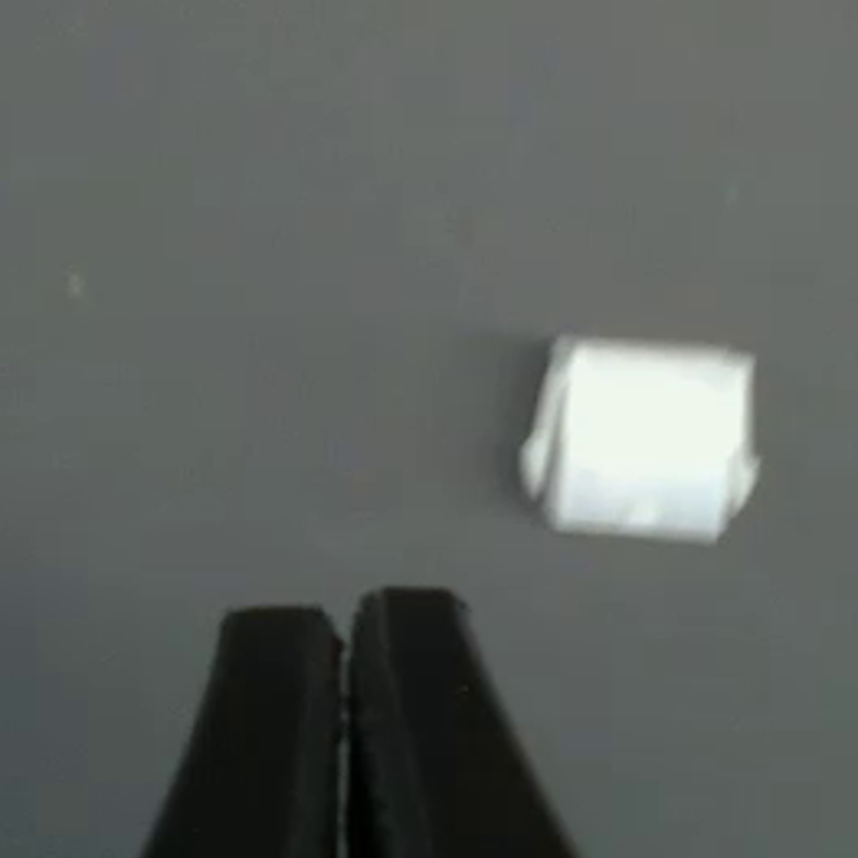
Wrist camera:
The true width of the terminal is 0.029 metres.
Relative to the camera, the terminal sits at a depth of 0.265 metres.
